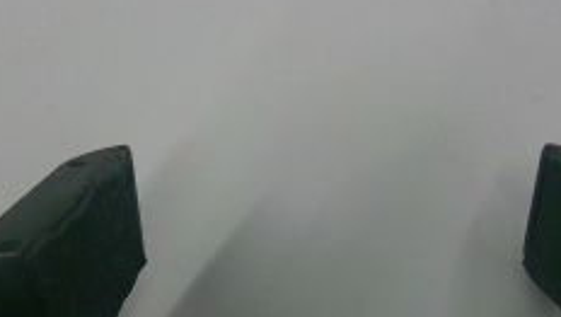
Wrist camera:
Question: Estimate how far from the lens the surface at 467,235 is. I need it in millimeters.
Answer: The depth is 108 millimetres.

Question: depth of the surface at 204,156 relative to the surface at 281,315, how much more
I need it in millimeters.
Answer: Around 23 millimetres deeper.

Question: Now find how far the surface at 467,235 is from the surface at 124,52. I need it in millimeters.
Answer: The distance is about 103 millimetres.

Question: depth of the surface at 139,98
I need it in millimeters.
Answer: The camera is 141 millimetres from the surface at 139,98.

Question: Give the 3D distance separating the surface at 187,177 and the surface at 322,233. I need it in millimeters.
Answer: Best guess: 36 millimetres.

